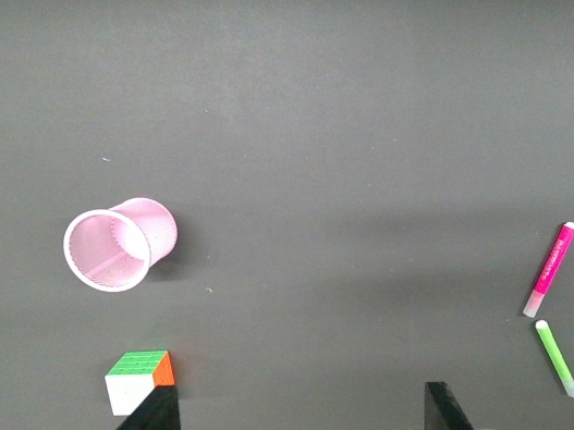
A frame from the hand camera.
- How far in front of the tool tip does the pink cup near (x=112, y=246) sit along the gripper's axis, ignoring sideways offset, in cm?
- 36.1 cm
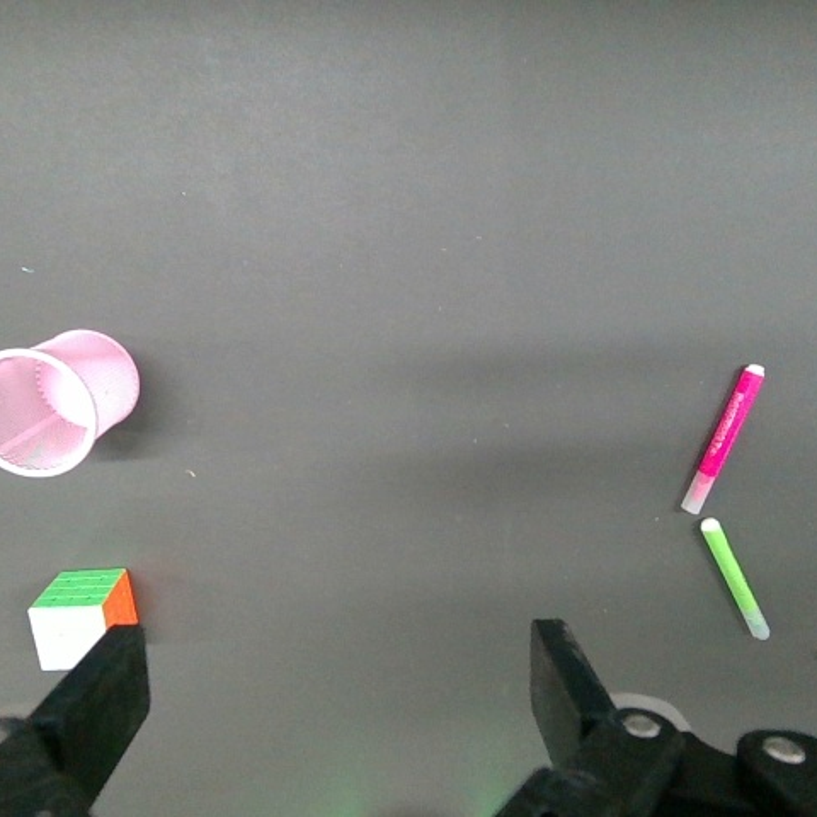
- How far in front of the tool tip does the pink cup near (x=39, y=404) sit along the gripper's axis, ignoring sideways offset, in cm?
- 36.3 cm
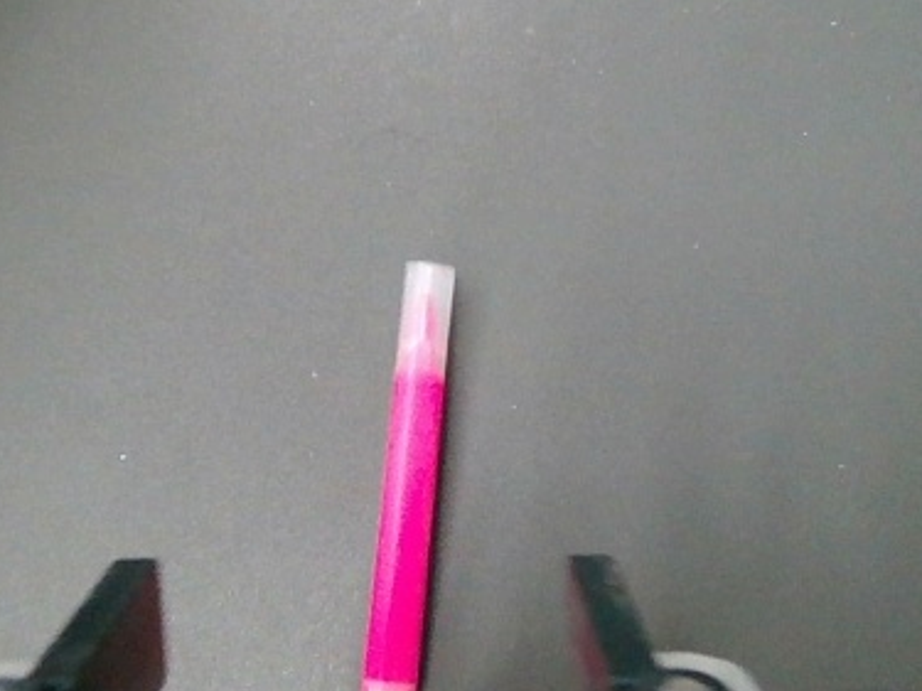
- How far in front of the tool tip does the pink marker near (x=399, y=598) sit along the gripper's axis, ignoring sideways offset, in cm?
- 11.1 cm
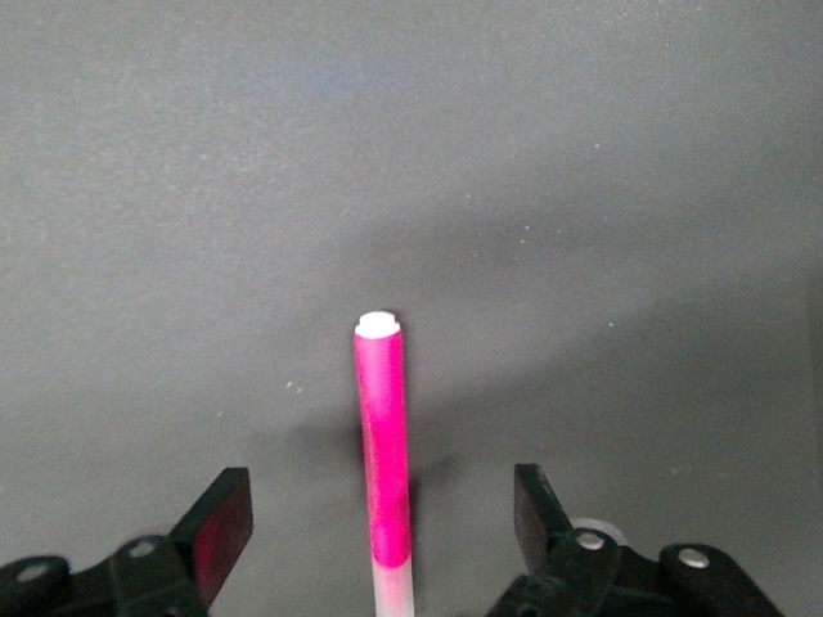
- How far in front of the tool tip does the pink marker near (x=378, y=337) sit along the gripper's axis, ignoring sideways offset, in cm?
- 1.0 cm
